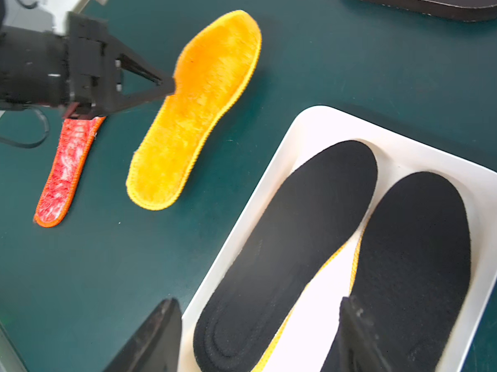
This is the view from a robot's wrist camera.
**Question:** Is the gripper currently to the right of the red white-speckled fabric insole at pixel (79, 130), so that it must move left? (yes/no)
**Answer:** Yes

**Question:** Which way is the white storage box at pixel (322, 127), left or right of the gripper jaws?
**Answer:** Right

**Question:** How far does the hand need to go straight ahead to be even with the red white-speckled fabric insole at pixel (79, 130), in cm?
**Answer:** Approximately 33.3 cm

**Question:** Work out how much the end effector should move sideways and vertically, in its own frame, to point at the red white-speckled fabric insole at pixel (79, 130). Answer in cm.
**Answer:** Left 26.3 cm, down 6.1 cm

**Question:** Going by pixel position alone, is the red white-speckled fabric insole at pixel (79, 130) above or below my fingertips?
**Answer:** Above

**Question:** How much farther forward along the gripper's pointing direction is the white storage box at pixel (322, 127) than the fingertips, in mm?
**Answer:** Approximately 221 mm

